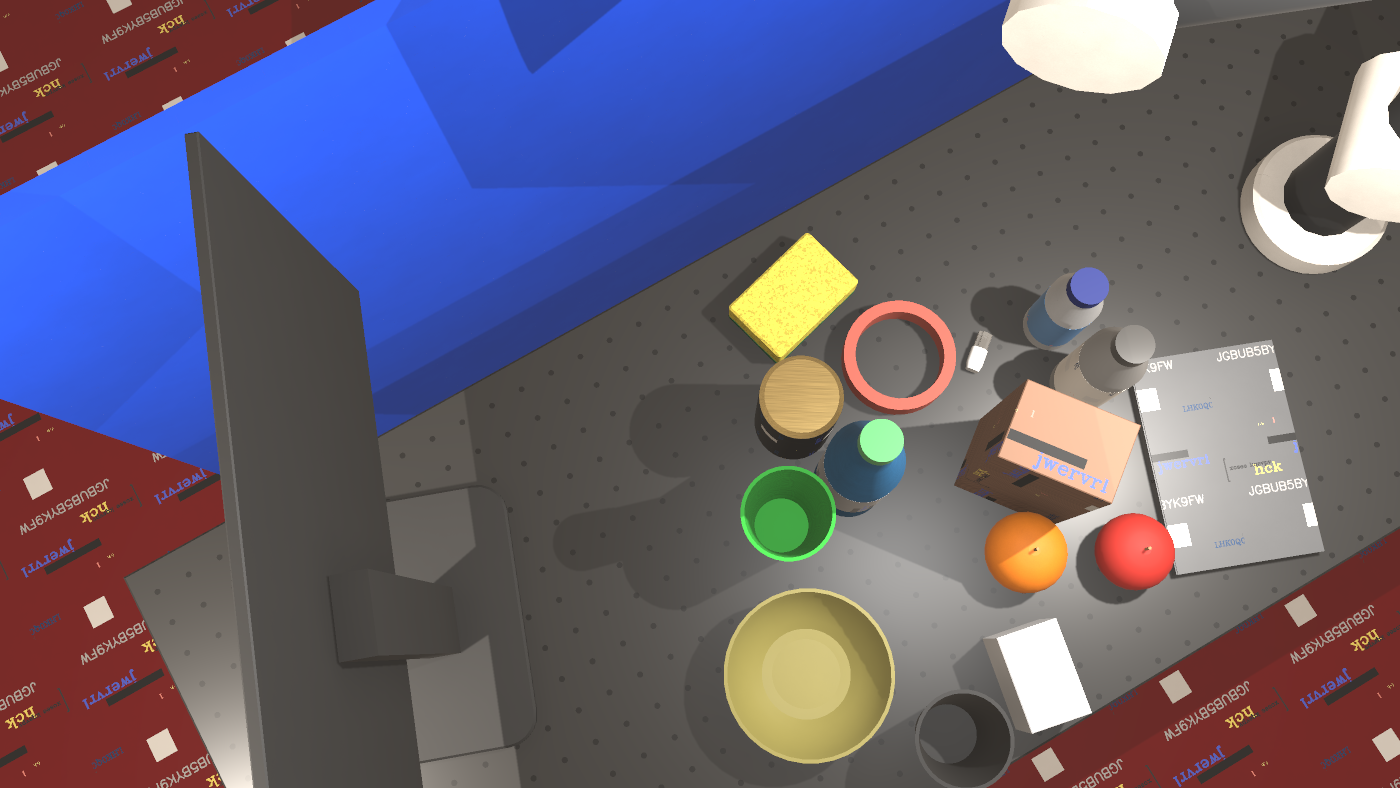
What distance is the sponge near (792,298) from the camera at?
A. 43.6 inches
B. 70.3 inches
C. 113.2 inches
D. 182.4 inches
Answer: A
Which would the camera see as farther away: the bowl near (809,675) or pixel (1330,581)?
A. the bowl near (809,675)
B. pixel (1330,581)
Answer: B
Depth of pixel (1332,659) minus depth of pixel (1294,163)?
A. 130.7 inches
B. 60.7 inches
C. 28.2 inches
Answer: C
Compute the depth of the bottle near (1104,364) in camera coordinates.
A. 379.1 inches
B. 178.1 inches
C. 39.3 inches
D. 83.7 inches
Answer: C
